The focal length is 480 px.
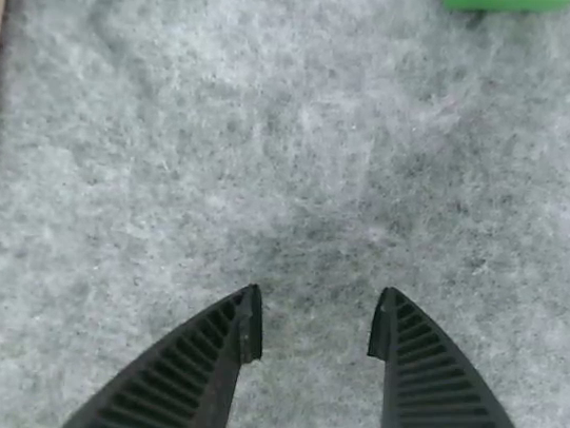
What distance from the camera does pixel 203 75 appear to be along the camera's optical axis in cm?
13.8

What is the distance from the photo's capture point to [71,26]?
0.13 m

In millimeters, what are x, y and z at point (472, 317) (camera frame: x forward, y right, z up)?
(150, 58, -32)

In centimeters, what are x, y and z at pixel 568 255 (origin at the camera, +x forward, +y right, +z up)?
(15.3, 8.9, -1.3)

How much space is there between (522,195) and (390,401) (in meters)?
0.09

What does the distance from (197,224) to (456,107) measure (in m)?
0.09

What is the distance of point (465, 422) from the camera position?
88 mm

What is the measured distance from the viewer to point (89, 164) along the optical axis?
13.5 centimetres

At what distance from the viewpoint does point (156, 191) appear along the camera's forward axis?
13.8 cm

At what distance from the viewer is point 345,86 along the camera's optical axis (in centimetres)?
14.2

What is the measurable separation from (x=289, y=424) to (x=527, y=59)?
0.13 m

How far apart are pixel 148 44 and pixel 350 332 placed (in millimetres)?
103

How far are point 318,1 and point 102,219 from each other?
8.9cm

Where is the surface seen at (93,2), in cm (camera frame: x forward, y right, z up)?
(13.3, -5.3, 5.9)

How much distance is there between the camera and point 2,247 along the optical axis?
13.3 cm

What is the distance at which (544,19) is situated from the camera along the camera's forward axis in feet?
0.48

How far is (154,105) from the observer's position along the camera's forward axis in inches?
5.38

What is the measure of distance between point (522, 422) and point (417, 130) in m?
0.10
